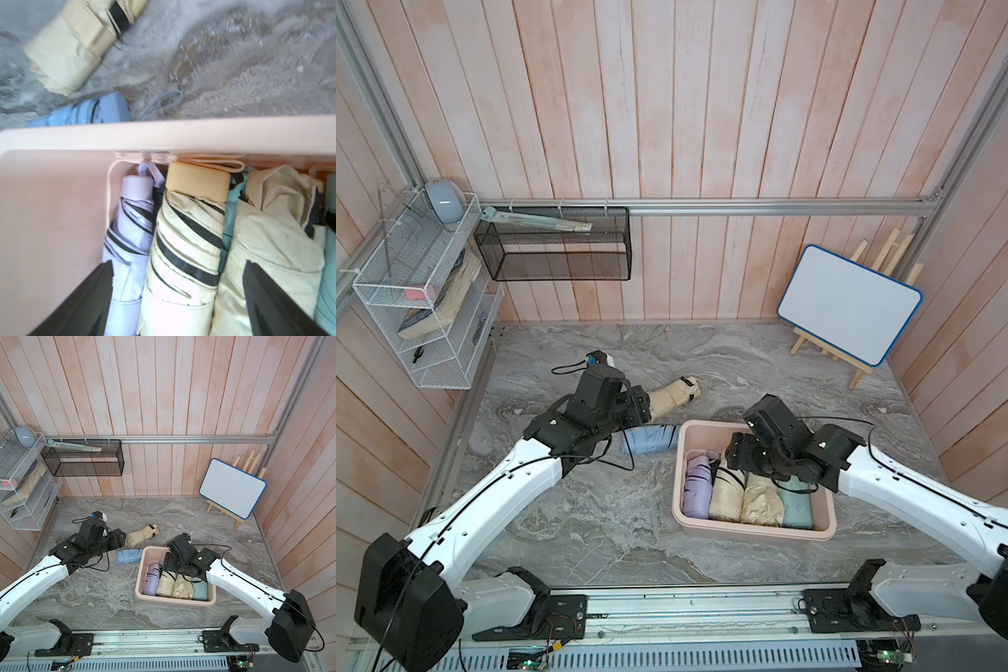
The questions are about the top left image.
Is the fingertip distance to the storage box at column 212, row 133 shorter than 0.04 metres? no
